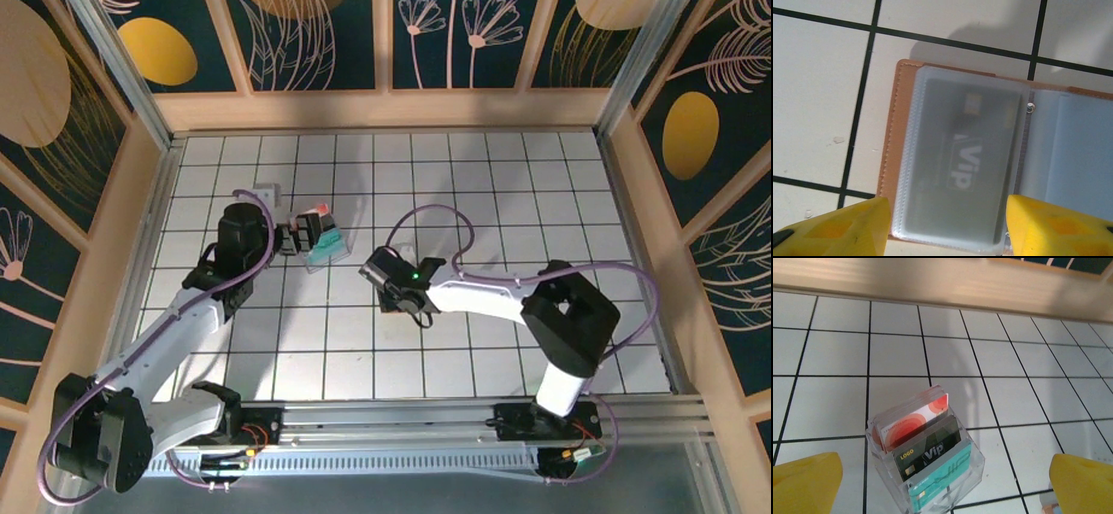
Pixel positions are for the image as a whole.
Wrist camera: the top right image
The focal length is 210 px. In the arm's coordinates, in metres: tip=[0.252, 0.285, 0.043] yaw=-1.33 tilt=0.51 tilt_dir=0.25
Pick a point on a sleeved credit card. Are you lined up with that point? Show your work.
Sleeved credit card: at (970, 159)
Going straight down, the gripper lands at: (947, 194)
Gap right in the image ≈ 0.013 m
Gap up in the image ≈ 0.018 m
Image right, in the arm's axes = (cos(yaw), sin(yaw)) = (cos(-1.33), sin(-1.33)) = (0.238, -0.971)
Image up, in the arm's axes = (-sin(yaw), cos(yaw)) = (0.971, 0.238)
Move = gap right * image right + gap up * image up = 0.013 * (0.238, -0.971) + 0.018 * (0.971, 0.238) = (0.021, -0.008) m
New position = tip + move = (0.252, 0.285) + (0.021, -0.008) = (0.273, 0.277) m
Length of the move = sqrt(0.021^2 + (-0.008)^2) = 0.022 m
Lined up (within 0.02 m)? 0.022 >= 0.02, so no
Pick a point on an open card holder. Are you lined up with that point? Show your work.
Open card holder: at (889, 149)
Going straight down, the gripper lands at: (947, 194)
Gap right in the image ≈ -0.033 m
Gap up in the image ≈ 0.025 m
Image right, in the arm's axes = (cos(yaw), sin(yaw)) = (cos(-1.33), sin(-1.33)) = (0.238, -0.971)
Image up, in the arm's axes = (-sin(yaw), cos(yaw)) = (0.971, 0.238)
Move = gap right * image right + gap up * image up = -0.033 * (0.238, -0.971) + 0.025 * (0.971, 0.238) = (0.016, 0.038) m
New position = tip + move = (0.252, 0.285) + (0.016, 0.038) = (0.268, 0.323) m
Length of the move = sqrt(0.016^2 + 0.038^2) = 0.041 m
Lined up (within 0.02 m)? 0.041 >= 0.02, so no
